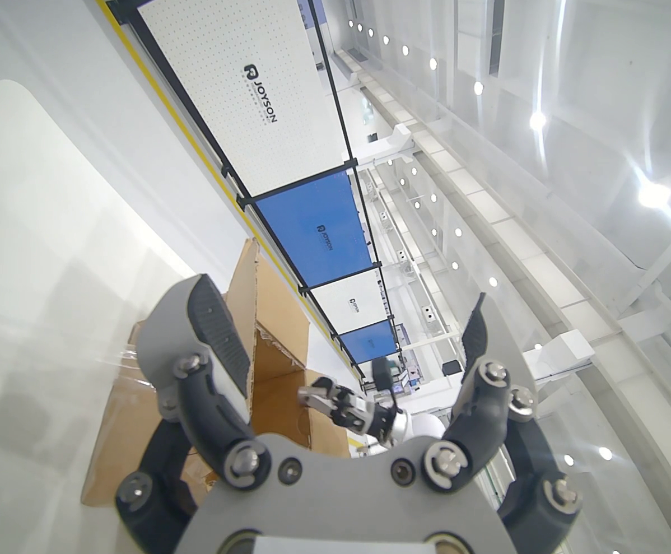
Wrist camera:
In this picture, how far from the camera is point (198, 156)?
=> ~2.07 m.
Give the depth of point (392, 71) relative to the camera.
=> ~7.71 m.
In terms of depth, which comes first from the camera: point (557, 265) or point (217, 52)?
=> Point (217, 52).
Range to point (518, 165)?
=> ~4.77 m.
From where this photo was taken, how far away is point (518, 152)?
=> ~4.73 m.
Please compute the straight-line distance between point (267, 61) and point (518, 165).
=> ~4.90 m.
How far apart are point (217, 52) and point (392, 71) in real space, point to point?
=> ~7.87 m.
